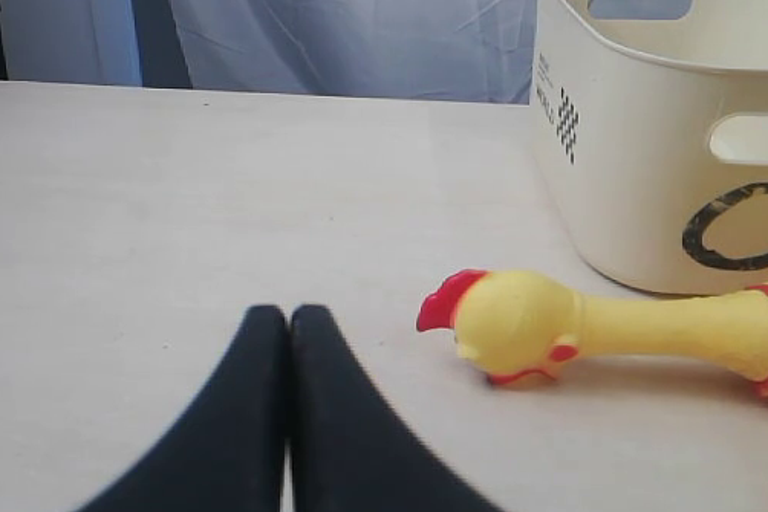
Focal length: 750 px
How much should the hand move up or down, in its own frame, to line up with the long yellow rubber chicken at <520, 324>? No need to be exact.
It's 0.12 meters down in the gripper's frame.

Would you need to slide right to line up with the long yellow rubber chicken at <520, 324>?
yes

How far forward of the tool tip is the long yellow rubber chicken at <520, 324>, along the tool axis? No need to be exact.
Looks like 0.20 meters.

